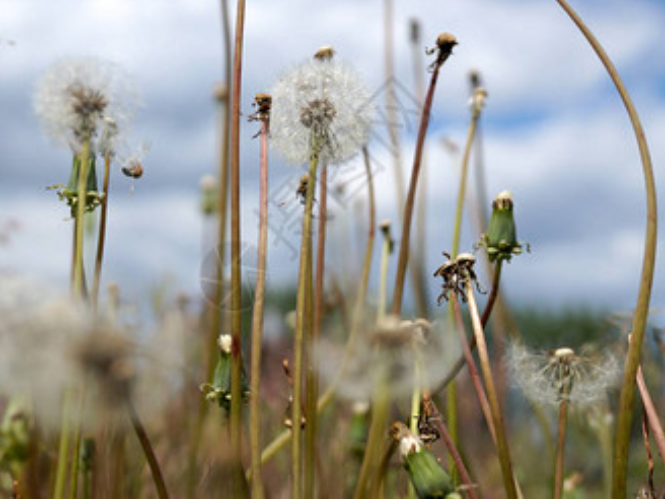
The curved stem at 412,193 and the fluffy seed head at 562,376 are 114 millimetres apart.
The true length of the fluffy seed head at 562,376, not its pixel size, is 47 millimetres.
